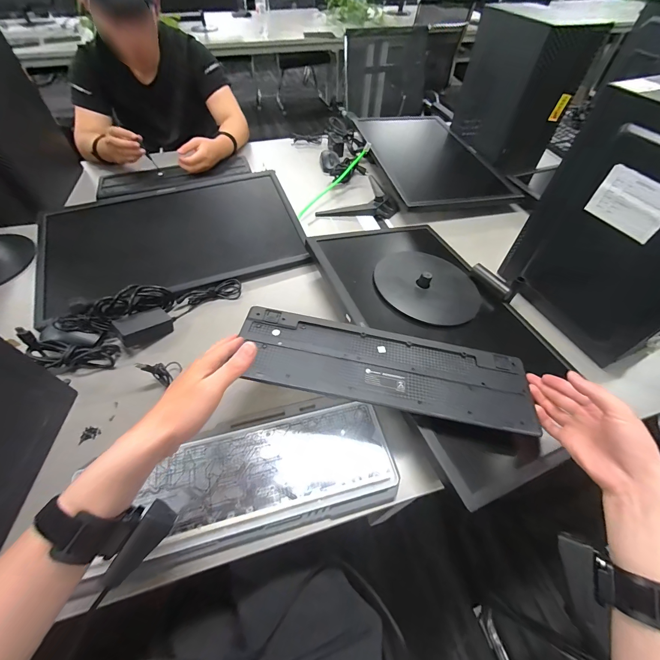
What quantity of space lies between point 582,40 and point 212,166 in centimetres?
98.3

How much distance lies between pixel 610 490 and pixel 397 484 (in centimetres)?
23.2

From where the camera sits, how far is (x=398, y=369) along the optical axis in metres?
0.444

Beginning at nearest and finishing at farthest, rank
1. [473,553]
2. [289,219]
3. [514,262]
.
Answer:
1. [514,262]
2. [289,219]
3. [473,553]

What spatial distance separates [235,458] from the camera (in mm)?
438

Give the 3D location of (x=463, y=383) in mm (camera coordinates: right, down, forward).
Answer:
(191, 77, 441)

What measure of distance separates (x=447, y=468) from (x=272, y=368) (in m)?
0.259

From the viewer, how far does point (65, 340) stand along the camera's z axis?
557 mm

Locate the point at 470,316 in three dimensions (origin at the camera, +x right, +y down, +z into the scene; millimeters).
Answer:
(263, -25, 582)

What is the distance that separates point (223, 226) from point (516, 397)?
0.706 meters

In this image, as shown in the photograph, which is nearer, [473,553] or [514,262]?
[514,262]

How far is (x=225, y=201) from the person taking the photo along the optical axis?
0.771 meters

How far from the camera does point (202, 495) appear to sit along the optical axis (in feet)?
1.345

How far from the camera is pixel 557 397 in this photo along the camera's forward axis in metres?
0.429

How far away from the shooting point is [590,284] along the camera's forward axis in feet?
1.690

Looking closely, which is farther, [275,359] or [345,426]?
[345,426]

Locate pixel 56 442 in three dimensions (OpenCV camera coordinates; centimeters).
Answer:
(-40.7, 16.8, 46.2)

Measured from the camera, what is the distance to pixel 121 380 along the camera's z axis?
0.519 m

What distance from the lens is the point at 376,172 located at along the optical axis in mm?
973

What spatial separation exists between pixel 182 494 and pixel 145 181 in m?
0.905

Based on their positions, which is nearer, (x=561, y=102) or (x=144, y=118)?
(x=561, y=102)

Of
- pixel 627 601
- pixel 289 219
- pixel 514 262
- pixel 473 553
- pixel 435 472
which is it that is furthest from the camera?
pixel 473 553

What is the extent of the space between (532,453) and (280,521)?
35.8 centimetres
